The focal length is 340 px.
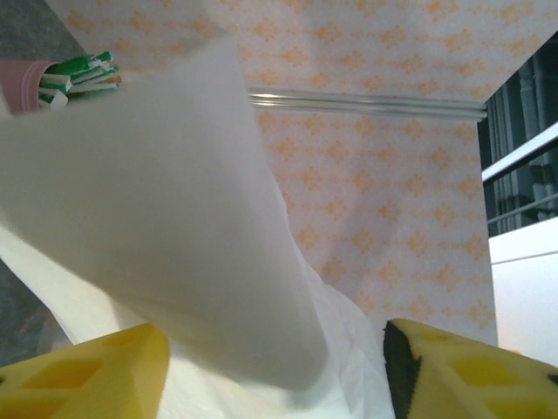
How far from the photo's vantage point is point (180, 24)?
671 millimetres

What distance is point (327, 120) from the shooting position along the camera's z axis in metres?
0.856

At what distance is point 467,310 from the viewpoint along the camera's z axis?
0.742 metres

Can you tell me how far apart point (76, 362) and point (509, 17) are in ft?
2.552

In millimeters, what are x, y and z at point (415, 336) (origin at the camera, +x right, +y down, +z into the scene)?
(32, 29, 78)

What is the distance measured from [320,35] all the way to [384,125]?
0.941ft

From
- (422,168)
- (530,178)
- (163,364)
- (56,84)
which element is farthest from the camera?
(530,178)

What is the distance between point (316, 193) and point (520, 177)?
2.347m

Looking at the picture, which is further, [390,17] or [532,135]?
[532,135]

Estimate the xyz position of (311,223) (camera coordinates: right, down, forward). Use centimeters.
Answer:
(8.6, 3.0, 80.3)

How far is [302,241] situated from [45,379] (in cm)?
73.8

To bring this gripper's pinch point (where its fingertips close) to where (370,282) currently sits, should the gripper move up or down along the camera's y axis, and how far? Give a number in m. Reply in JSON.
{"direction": "down", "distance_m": 0.126}

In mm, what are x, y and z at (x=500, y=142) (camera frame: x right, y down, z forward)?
(1976, -590, 2969)

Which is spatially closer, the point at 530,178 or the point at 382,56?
the point at 382,56

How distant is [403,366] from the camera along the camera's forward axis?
0.260 feet

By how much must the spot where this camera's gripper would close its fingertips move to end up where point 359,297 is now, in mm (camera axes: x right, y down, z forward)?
(187, 158, 666)

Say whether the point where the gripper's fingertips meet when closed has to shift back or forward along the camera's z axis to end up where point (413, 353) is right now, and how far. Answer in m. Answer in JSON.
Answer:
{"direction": "back", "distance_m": 0.021}

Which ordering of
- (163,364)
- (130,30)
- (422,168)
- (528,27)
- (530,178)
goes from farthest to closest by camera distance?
(530,178) > (422,168) > (130,30) > (528,27) > (163,364)

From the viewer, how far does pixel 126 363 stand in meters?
0.068

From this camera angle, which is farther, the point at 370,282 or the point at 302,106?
the point at 302,106

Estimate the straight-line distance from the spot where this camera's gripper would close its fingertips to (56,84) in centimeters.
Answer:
46.0

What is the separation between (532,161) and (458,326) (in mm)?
2230

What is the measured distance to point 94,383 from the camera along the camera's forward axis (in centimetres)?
6.2

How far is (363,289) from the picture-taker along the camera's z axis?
0.763 meters

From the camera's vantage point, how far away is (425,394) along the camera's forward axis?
0.223 feet

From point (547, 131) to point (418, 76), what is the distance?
1825 millimetres

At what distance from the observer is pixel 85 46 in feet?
2.453
